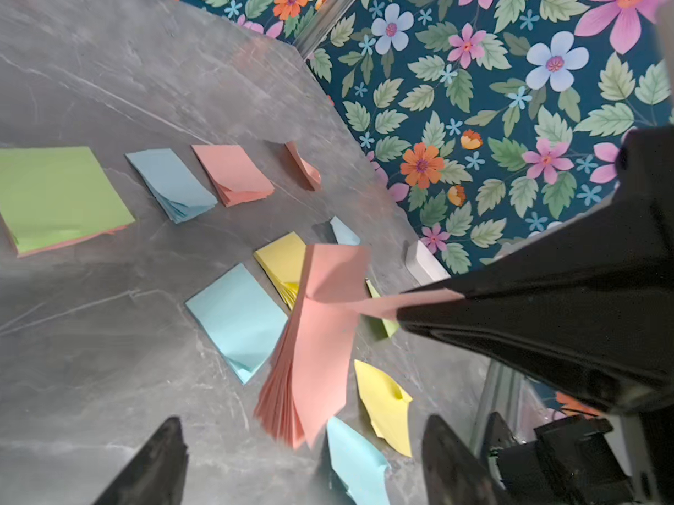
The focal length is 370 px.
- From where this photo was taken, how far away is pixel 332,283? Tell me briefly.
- Pixel 332,283 is at a depth of 0.144 metres.
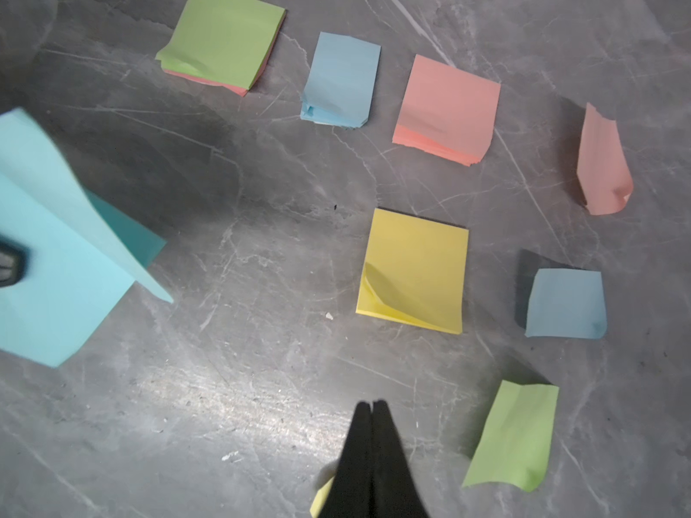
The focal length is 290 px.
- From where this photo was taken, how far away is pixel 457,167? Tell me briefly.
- Pixel 457,167 is at a depth of 0.232 metres.
